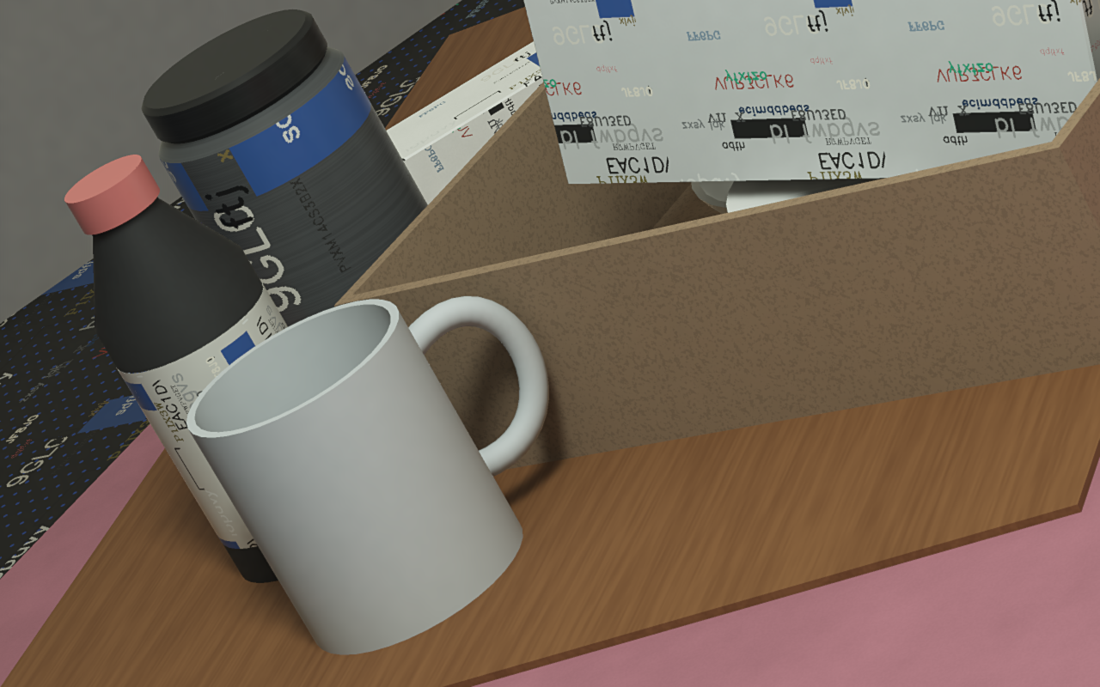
**i need the depth for pixel 166,7
[m]**
Roughly 4.61m

**What depth does the camera see the mug at 369,467 at, in m?**
Roughly 1.34m

**As seen in the photo, which lies farther from the camera: pixel 161,28 or pixel 1022,216?**
Pixel 161,28

**Of pixel 670,679 and pixel 308,266, which sits deeper in the scene?**
Pixel 308,266

**What is the depth value of pixel 580,611, in m?**
Roughly 1.31m

**Find the distance between pixel 253,139 and the camera. [m]**
Roughly 1.48m

